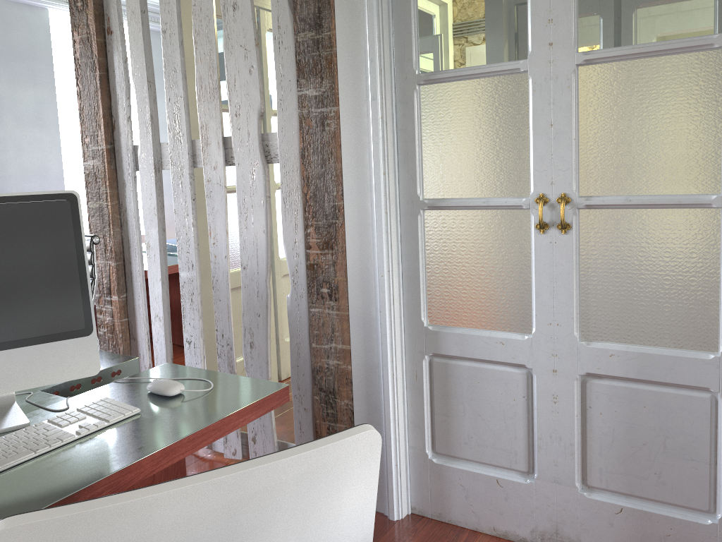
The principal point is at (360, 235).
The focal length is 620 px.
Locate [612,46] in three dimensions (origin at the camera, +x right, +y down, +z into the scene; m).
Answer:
(0.70, -0.53, 1.74)

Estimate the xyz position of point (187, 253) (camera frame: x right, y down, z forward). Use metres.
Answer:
(-0.75, 0.08, 2.70)

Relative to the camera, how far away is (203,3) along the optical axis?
8.19ft

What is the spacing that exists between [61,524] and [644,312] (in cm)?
161

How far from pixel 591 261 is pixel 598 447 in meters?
0.56

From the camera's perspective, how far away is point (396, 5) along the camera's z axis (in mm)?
2059

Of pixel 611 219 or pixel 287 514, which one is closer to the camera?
pixel 287 514

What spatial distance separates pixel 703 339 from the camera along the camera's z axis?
5.60 ft

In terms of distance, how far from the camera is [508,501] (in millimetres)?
2044

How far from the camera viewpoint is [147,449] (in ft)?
3.82

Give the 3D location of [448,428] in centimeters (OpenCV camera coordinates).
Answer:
(30, 66, 215)

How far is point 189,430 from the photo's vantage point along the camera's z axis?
1.24m

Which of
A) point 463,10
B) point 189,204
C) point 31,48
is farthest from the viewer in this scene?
point 31,48

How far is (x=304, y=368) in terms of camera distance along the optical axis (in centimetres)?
243

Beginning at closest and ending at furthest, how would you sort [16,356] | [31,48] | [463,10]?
[16,356]
[463,10]
[31,48]

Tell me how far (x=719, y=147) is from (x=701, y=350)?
55cm

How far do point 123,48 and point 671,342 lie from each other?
2.46 metres

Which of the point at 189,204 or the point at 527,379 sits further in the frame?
the point at 189,204

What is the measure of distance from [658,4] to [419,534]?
1.79m

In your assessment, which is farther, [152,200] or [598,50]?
[152,200]

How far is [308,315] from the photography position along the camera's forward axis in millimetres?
2395

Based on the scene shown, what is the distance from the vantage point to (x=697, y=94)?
1.65 metres

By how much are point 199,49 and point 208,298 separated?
47.9 inches
